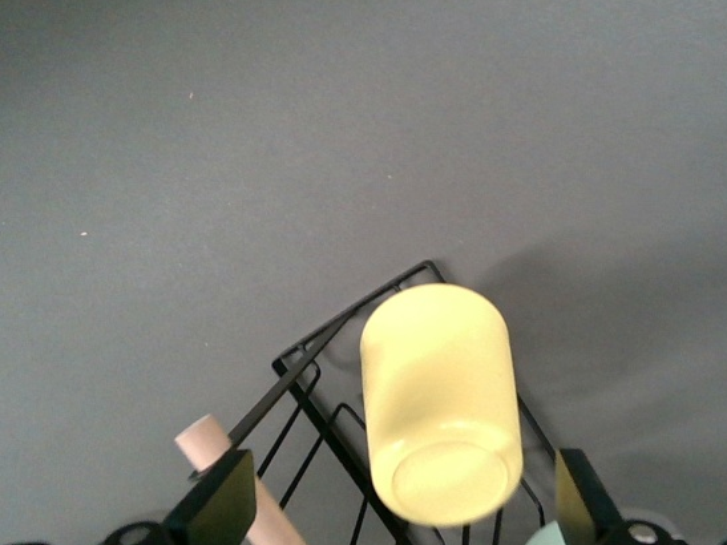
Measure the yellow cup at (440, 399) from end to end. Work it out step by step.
Real size ~ 9.6 cm
Edges: (429, 283), (452, 525)
Size in the image = sqrt((452 - 429)**2 + (525 - 283)**2) = 243 px
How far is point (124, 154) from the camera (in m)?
0.34
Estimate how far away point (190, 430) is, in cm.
17.8
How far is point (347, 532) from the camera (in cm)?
38.7
